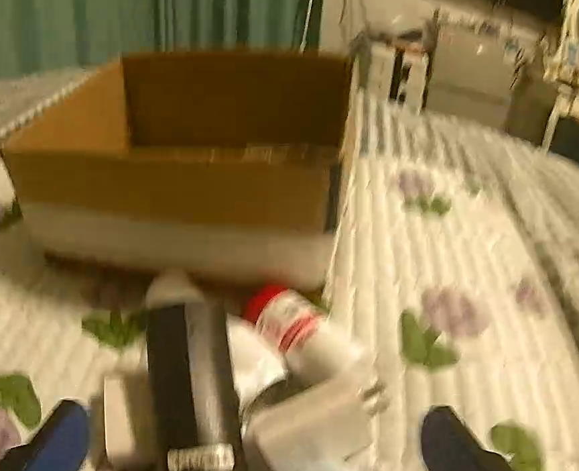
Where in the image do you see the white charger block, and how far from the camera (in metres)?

(317, 421), 0.17 m

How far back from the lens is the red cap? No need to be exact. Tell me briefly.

It's about 0.22 m away.

